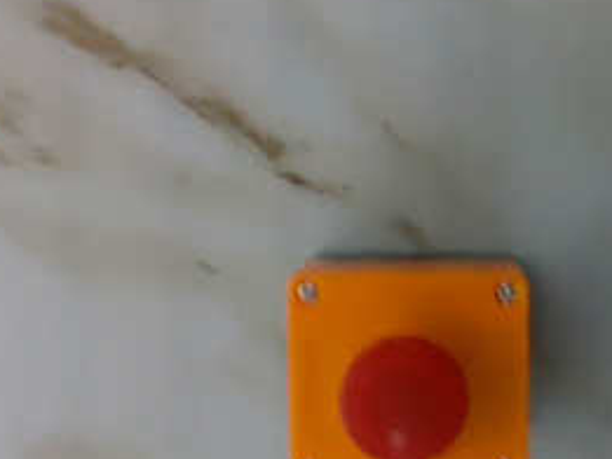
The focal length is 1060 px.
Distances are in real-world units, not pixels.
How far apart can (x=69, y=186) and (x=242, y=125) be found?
4.8cm

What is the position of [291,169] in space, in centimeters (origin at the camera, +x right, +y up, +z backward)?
(-0.4, 1.6, -28.5)

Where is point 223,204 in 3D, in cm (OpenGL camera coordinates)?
(-2.1, 0.7, -28.7)

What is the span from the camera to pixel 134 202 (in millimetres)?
290

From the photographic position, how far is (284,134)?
0.284m

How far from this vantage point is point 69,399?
296 mm

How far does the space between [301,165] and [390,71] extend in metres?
0.034

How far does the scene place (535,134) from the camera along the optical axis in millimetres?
276

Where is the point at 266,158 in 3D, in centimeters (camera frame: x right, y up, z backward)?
(-1.0, 1.9, -28.5)

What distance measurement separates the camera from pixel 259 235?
0.943 feet

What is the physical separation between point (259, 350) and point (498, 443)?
71mm

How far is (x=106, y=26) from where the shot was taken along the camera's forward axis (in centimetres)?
28.6

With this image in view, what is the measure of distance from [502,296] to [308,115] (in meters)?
0.072

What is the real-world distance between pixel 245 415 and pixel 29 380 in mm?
57

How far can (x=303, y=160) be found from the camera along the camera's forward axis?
28.4 cm

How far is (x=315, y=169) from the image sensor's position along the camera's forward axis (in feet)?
0.932

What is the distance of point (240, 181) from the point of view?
286 millimetres

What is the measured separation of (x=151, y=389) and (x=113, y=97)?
0.256 feet
